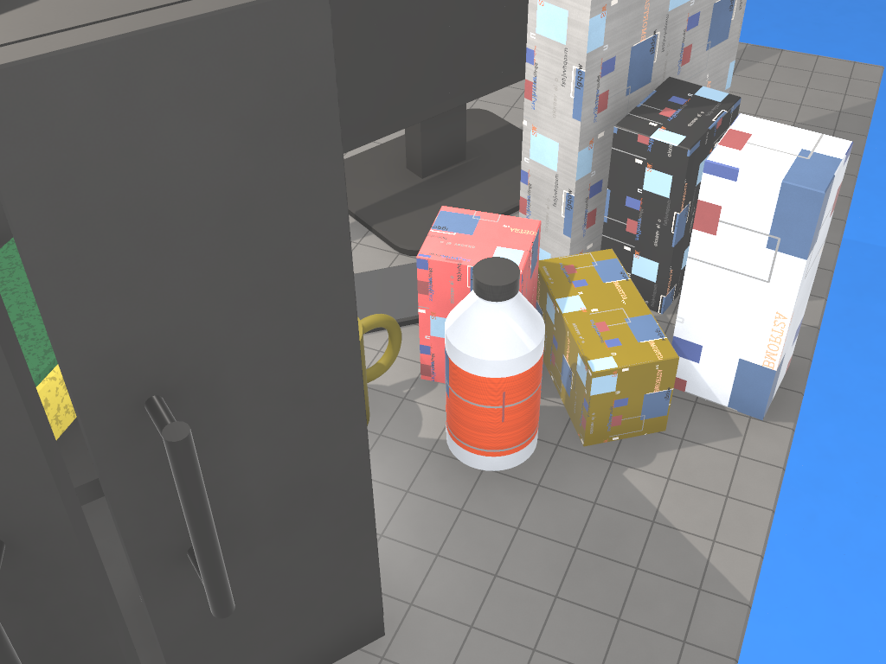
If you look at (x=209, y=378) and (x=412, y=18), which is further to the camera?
(x=412, y=18)

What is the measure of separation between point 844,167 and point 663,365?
0.176 metres

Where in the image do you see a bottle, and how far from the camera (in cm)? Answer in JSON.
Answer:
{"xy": [493, 370], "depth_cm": 66.6}

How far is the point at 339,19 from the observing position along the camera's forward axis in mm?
825

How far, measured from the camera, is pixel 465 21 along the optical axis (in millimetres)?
912

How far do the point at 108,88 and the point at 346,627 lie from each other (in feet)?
1.203

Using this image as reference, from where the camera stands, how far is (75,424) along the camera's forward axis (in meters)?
0.477

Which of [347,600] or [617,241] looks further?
[617,241]

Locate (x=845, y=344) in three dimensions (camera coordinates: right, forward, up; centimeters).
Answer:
(74.4, 190.9, -2.3)

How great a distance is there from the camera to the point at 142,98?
0.347 m

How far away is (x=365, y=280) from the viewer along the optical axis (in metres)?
0.881

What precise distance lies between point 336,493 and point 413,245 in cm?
42.3

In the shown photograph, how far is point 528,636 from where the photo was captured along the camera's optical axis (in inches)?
24.80

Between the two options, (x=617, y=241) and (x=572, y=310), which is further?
(x=617, y=241)

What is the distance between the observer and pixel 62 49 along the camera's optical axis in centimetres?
32.4

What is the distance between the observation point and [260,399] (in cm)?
45.7

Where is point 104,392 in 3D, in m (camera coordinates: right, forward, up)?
(-0.134, 0.409, -0.024)

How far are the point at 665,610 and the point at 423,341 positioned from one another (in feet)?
0.857
